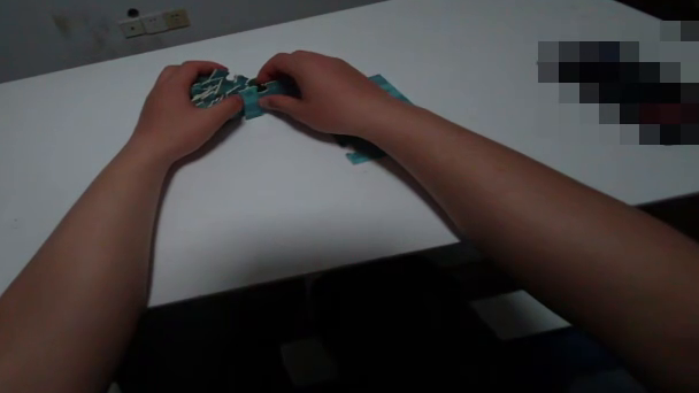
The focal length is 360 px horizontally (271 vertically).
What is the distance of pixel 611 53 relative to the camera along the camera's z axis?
42.4 cm

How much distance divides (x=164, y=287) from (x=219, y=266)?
0.051 m

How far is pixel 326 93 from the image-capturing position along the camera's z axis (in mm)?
308

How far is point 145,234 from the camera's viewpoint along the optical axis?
0.903 ft

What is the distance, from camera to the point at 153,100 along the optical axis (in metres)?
0.291

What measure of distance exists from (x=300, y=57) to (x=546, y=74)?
28.4 centimetres

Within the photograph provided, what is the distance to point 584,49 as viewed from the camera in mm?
434

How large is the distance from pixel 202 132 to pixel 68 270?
0.603ft

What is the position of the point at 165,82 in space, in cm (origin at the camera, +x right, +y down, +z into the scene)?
(-17.1, -14.3, 29.4)

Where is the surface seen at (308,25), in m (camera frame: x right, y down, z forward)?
(-0.048, -0.307, 0.452)

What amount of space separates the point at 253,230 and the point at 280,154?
0.106 m

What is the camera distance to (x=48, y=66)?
983 millimetres

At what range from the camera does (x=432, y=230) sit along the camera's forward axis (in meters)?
0.336

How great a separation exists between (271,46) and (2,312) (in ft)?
1.520

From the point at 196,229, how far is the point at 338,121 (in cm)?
17.9

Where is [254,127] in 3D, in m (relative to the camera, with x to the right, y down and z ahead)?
(-0.100, -0.098, 0.372)

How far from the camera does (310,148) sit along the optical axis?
36.4 centimetres

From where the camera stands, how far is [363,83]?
0.325 m
